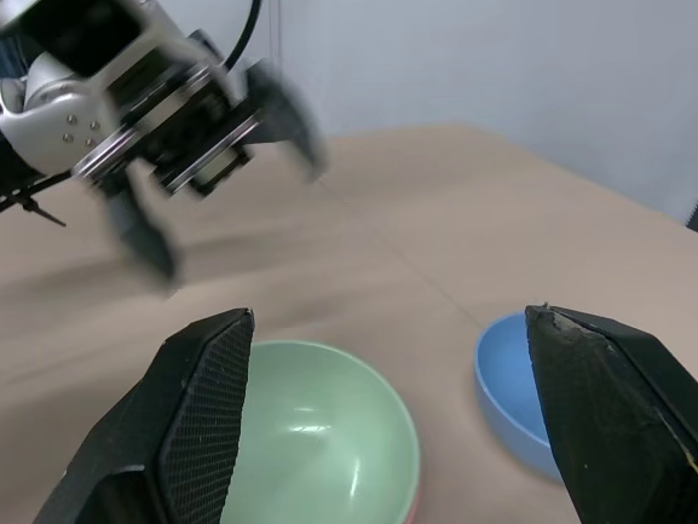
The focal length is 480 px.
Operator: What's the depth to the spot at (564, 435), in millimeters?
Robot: 82 millimeters.
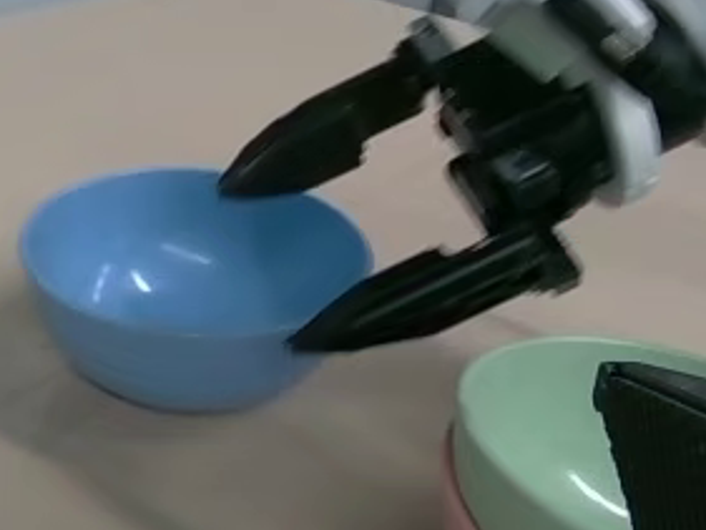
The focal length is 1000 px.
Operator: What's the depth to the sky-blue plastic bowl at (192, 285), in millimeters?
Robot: 398 millimeters.
